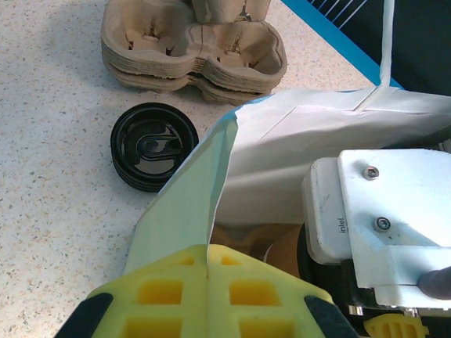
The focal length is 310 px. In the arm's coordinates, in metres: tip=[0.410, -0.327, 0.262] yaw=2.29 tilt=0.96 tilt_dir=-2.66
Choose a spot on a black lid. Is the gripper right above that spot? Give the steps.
Black lid: pixel (153, 136)
Going straight down, the gripper lands at: (131, 284)
Gap right in the picture ≈ 0.004 m
Gap up in the picture ≈ 0.147 m
Picture right, in the arm's axes = (cos(yaw), sin(yaw)) = (cos(2.29), sin(2.29)) = (-0.659, 0.752)
Picture up, in the arm's axes = (-sin(yaw), cos(yaw)) = (-0.752, -0.659)
Move = gap right × picture right + gap up × picture up = 0.004 × (-0.659, 0.752) + 0.147 × (-0.752, -0.659) = (-0.113, -0.094) m
Target = tip + move = (0.410, -0.327) + (-0.113, -0.094) = (0.297, -0.421) m
Distance to move = √((-0.113)² + (-0.094)²) = 0.147 m
Lined up (within 0.02 m)? 0.147 ≥ 0.02, so no
